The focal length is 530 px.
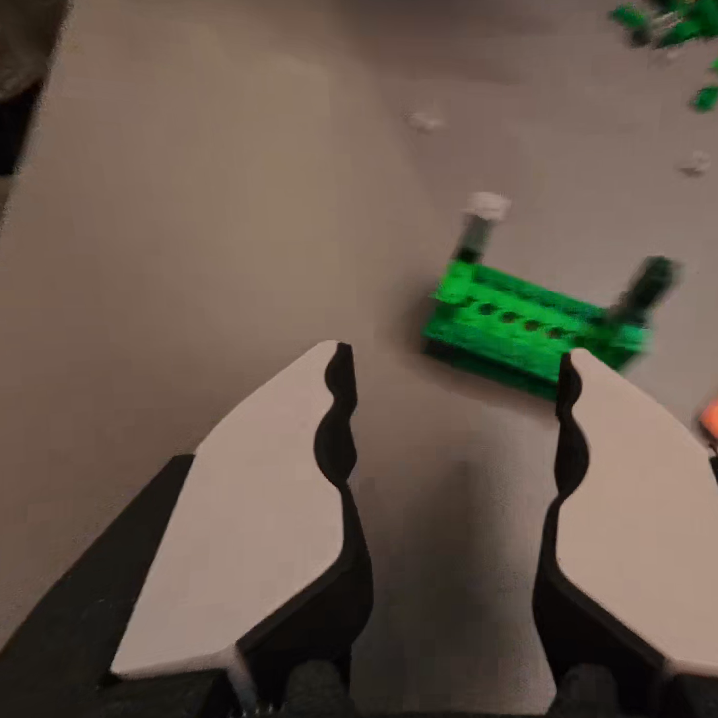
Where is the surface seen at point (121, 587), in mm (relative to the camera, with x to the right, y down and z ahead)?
(-29, 30, 73)

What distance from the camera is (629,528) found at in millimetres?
70

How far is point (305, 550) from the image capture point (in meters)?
0.075

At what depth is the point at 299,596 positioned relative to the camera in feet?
0.224

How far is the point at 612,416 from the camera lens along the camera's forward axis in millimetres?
93

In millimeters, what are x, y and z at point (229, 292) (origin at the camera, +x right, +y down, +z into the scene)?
(-42, -22, 200)

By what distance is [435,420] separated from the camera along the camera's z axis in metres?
0.175

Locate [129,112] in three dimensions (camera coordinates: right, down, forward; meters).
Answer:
(-0.086, -0.095, 0.236)

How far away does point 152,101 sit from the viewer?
238mm

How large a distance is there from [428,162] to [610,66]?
0.109 metres

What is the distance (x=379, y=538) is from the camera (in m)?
0.160

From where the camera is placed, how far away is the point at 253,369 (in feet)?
0.612

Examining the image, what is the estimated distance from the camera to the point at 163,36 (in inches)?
10.01
